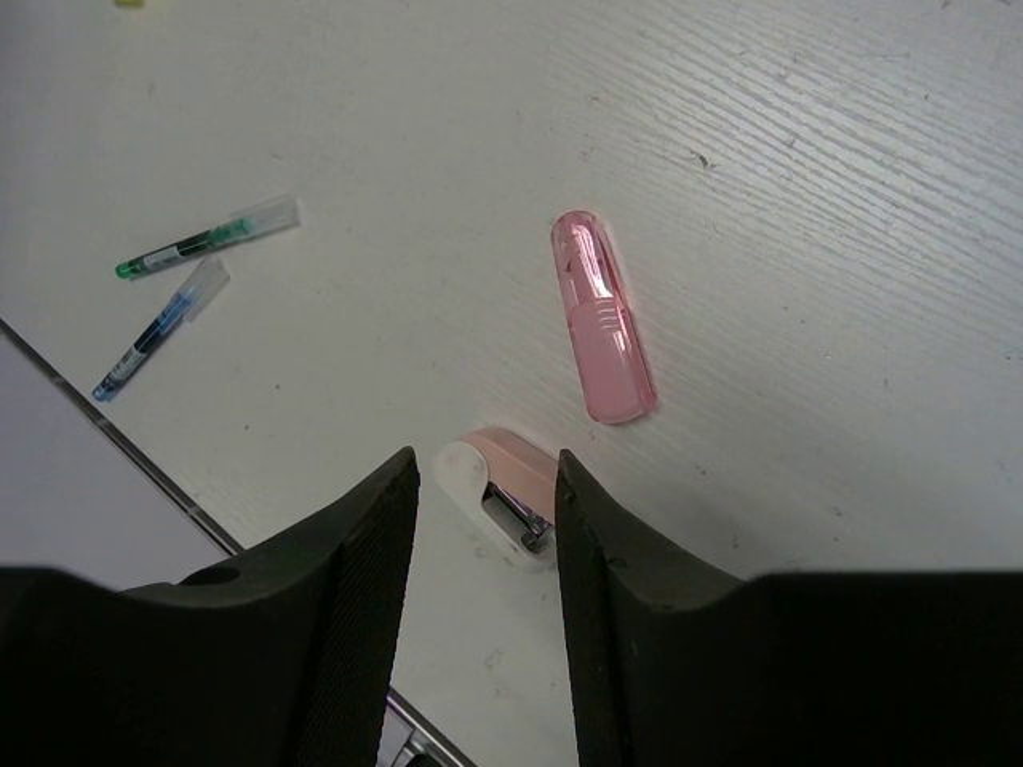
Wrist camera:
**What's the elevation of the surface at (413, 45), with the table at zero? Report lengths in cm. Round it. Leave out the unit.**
0

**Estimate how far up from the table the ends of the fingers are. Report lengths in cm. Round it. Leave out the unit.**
12

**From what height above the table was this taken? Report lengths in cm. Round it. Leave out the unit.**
25

